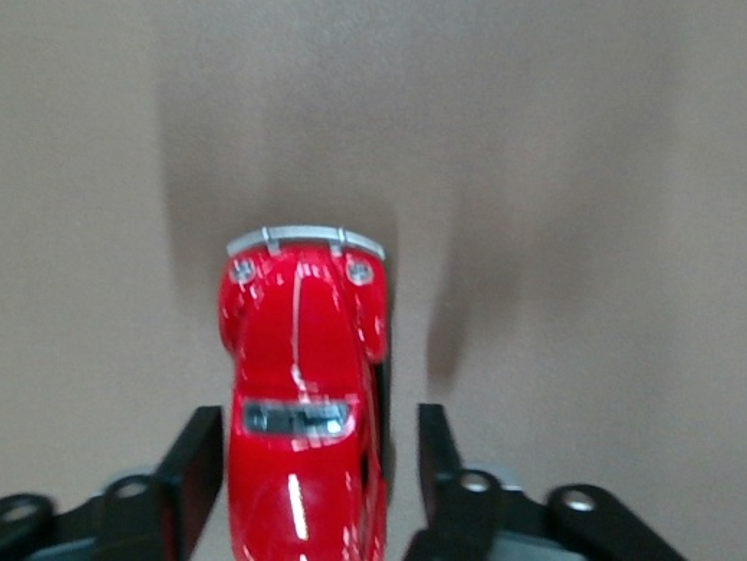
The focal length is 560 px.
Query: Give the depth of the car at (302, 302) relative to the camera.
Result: 14 cm.
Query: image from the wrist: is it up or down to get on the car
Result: Up, as the camera sees it.
